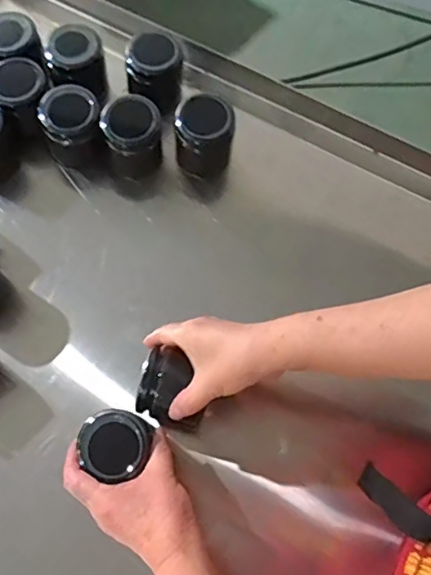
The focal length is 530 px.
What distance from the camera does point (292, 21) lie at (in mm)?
1606

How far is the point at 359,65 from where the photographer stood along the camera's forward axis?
1.557 meters

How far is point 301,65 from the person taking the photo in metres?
1.708

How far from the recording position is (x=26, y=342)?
1.814 ft

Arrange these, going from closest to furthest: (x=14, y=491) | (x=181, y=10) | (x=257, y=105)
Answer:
(x=14, y=491) < (x=257, y=105) < (x=181, y=10)

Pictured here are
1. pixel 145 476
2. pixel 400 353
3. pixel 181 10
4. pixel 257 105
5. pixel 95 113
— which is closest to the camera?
pixel 400 353

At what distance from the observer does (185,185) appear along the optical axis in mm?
662

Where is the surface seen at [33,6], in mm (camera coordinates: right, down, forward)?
(-251, -384, 729)

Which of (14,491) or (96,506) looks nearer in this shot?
(96,506)

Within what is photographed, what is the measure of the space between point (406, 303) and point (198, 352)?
17.2 centimetres

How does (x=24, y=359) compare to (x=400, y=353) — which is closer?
(x=400, y=353)

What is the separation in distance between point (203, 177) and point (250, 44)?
125.9cm

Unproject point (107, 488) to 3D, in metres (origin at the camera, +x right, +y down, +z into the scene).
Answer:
(-0.092, 0.171, 0.443)

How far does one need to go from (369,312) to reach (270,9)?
1459mm

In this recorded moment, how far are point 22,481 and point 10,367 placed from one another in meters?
0.115

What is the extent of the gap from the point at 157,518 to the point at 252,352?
0.154m

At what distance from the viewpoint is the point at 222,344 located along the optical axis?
452mm

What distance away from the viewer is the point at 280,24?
1.634 metres

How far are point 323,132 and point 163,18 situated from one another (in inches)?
52.33

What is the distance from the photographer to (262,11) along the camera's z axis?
5.336ft

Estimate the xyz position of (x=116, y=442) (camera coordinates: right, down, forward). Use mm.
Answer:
(-89, 138, 466)

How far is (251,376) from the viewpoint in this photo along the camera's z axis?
1.460 feet

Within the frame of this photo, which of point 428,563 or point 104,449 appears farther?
point 104,449
